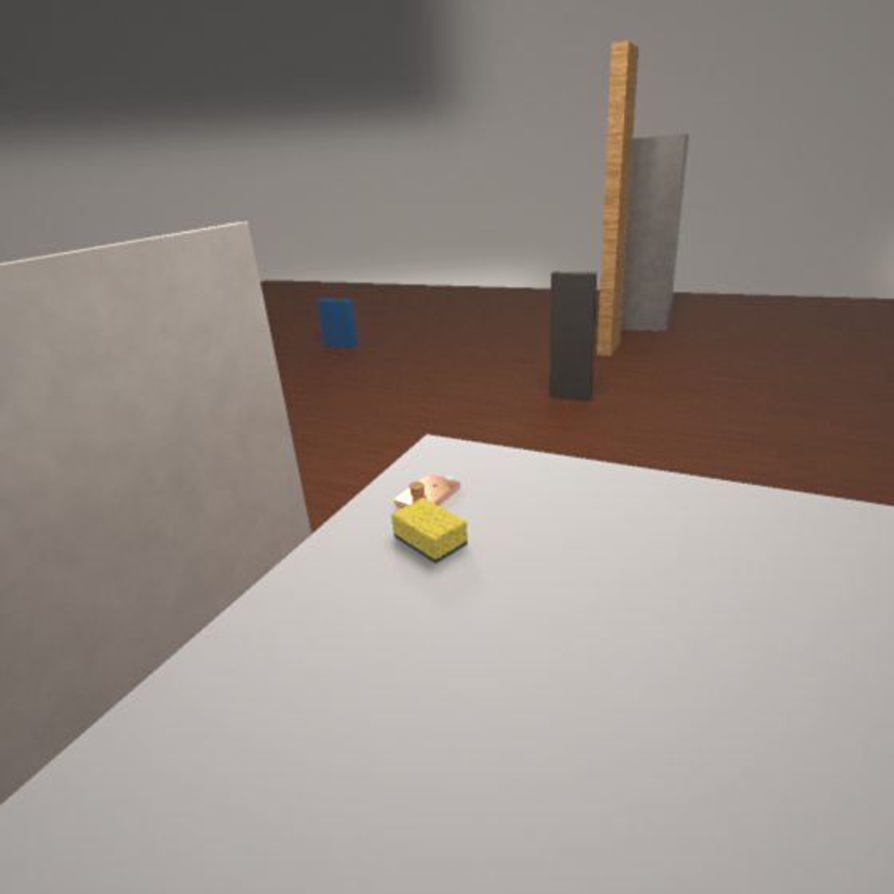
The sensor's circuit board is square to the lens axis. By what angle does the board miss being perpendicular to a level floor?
~26 degrees.
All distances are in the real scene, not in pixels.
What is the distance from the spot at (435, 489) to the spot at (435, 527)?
~14.3 centimeters.
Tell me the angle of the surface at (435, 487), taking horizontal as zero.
~1 degree.
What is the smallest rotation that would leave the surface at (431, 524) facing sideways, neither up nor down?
~90 degrees.
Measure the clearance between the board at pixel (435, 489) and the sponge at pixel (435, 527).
~0.8 centimeters.
